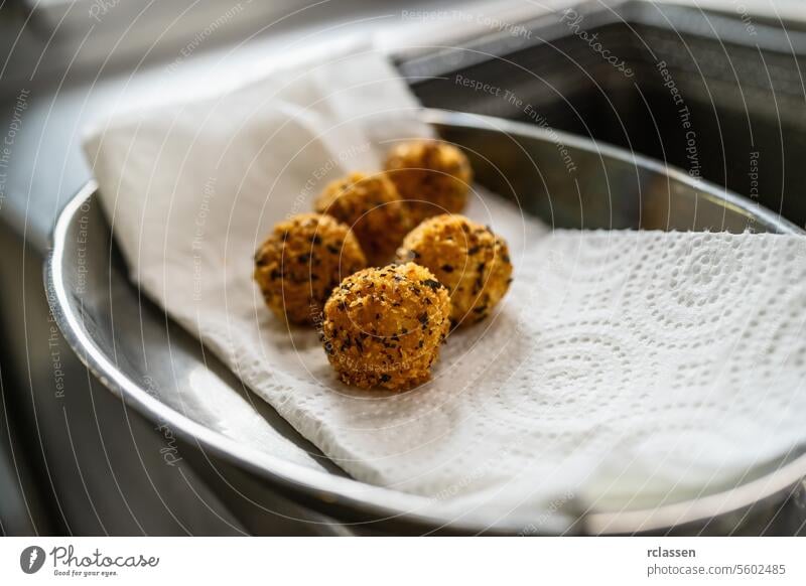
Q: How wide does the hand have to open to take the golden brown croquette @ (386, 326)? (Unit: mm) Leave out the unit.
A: 41
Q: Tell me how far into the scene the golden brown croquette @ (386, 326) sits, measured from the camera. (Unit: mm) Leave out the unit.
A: 358
